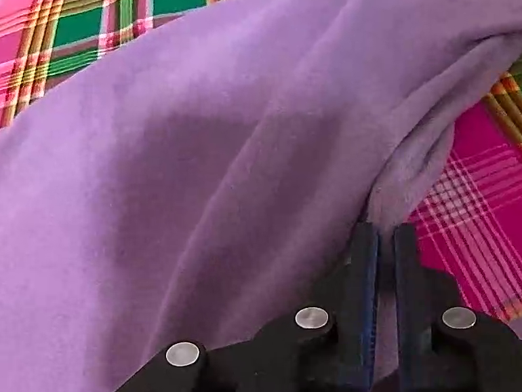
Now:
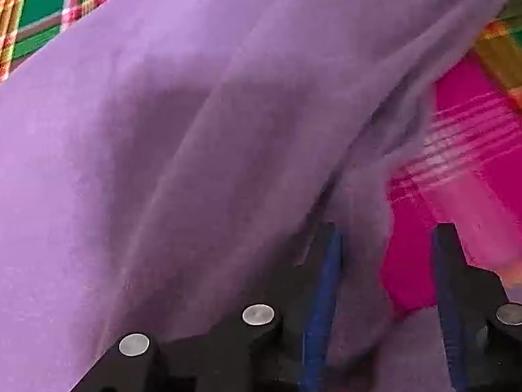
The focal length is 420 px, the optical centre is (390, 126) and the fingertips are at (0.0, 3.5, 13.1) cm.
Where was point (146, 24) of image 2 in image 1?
[185, 58]
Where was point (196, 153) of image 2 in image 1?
[238, 180]
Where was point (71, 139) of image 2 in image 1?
[110, 161]
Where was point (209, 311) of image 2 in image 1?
[244, 323]
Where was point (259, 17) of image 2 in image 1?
[297, 60]
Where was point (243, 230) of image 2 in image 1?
[275, 249]
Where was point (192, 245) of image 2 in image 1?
[228, 262]
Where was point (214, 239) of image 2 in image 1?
[248, 257]
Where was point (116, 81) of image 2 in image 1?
[157, 110]
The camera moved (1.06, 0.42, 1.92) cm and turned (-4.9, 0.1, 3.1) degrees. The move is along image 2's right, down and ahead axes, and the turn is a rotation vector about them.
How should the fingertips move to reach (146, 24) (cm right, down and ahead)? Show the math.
In image 1: (185, 58)
Lens distortion: too large to triangulate
Depth by eye ≈ 17.6 cm
Right of the camera ≈ -12.0 cm
Down from the camera ≈ -5.0 cm
From the fingertips = (right, down, depth) − fingertips = (-12.0, -5.0, 17.6) − (0.0, 3.5, 13.1) = (-12.0, -8.5, 4.5) cm
Is that point where the fingertips would close? no
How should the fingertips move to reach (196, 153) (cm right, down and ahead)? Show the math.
In image 1: (238, 180)
Lens distortion: too large to triangulate
Depth by eye ≈ 13.5 cm
Right of the camera ≈ -6.8 cm
Down from the camera ≈ 0.9 cm
From the fingertips = (right, down, depth) − fingertips = (-6.8, 0.9, 13.5) − (0.0, 3.5, 13.1) = (-6.8, -2.6, 0.4) cm
Is that point where the fingertips would close? no
